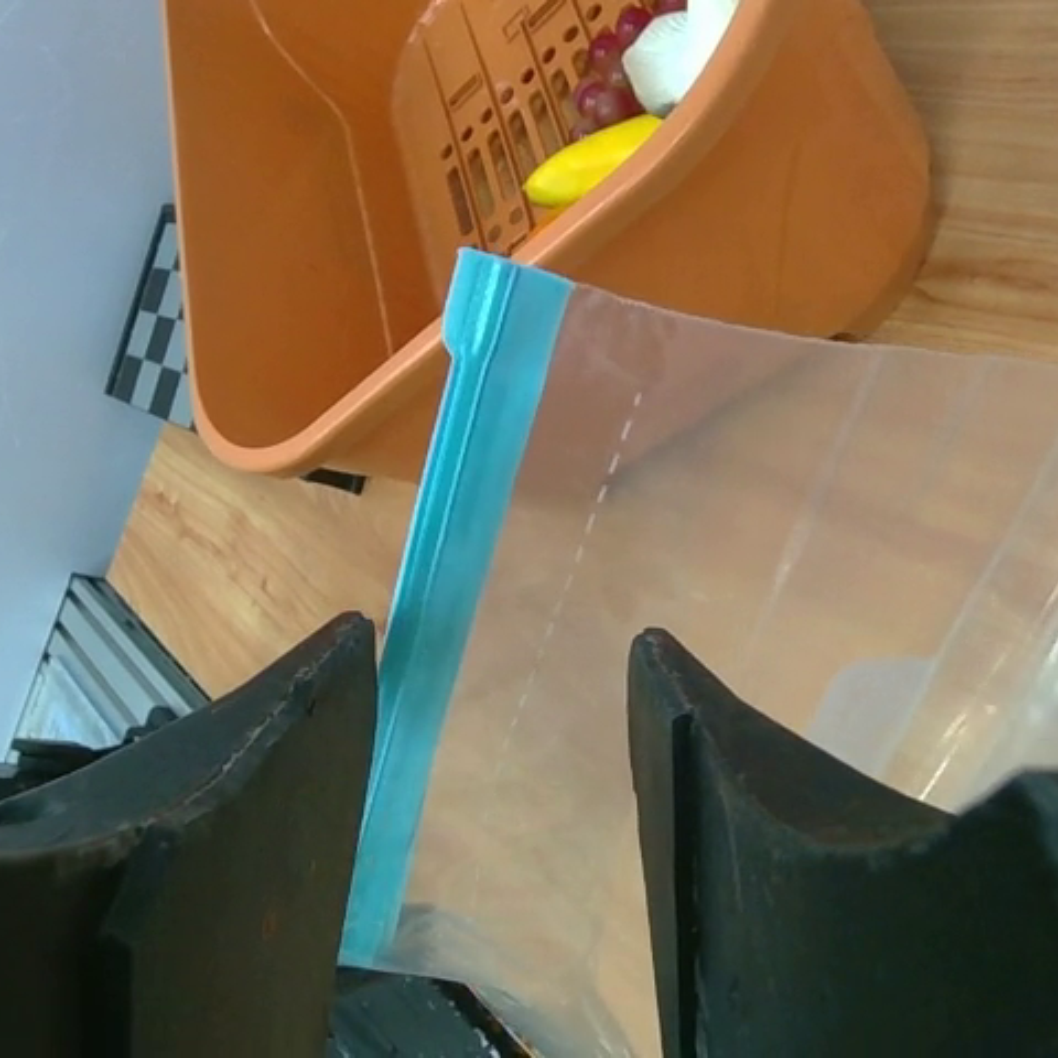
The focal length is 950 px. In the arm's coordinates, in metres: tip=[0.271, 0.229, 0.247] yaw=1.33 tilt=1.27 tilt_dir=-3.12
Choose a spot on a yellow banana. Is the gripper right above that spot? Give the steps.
Yellow banana: pixel (563, 170)
Where the gripper would land: (955, 730)
Offset right in the picture ≈ -0.109 m
Offset up in the picture ≈ 0.233 m
Picture right, in the arm's axes = (cos(yaw), sin(yaw)) = (cos(1.33), sin(1.33)) = (0.238, 0.971)
Picture up, in the arm's axes = (-sin(yaw), cos(yaw)) = (-0.971, 0.238)
Move = offset right · picture right + offset up · picture up = -0.109 · (0.238, 0.971) + 0.233 · (-0.971, 0.238) = (-0.252, -0.050) m
New position = tip + move = (0.271, 0.229) + (-0.252, -0.050) = (0.019, 0.179) m
Length of the move = √((-0.252)² + (-0.050)²) = 0.257 m
Lined up (within 0.02 m)? 0.257 ≥ 0.02, so no
